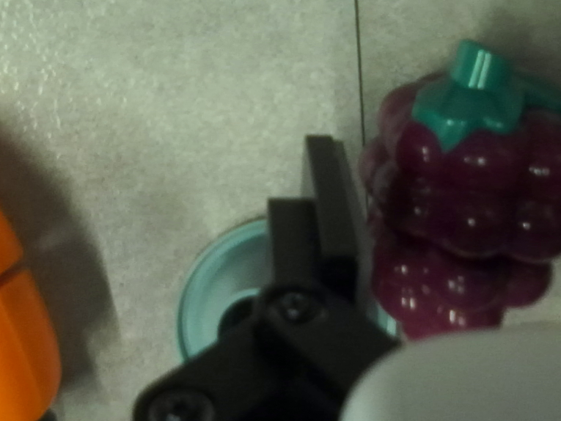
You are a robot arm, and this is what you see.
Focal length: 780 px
1. Can you tell if the point at x=287, y=113 is more than 8.8 centimetres away from the camera? Format: JSON
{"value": true}
2. The point at x=433, y=397 further away than the point at x=319, y=257? Format: JSON
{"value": false}
3. Camera distance of the point at x=440, y=6 (centimetres)? Format: JSON
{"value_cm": 17.6}
4. is the point at x=290, y=408 behind the point at x=284, y=117 depth-wise
Format: JSON
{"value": false}
